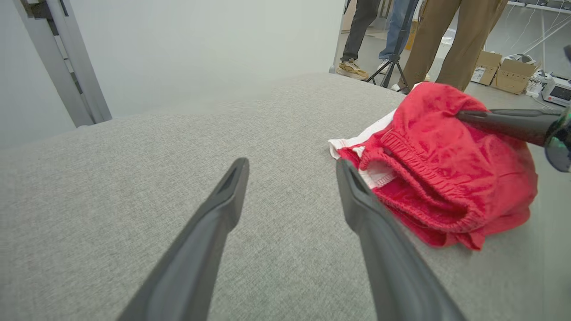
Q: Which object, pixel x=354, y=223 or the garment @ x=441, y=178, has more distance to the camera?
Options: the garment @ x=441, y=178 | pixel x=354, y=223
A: the garment @ x=441, y=178
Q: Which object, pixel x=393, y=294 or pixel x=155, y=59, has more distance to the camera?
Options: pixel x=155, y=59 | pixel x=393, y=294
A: pixel x=155, y=59
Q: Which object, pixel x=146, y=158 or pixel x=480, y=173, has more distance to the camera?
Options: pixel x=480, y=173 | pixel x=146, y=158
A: pixel x=146, y=158
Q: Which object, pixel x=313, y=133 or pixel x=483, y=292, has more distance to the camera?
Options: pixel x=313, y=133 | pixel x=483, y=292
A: pixel x=313, y=133
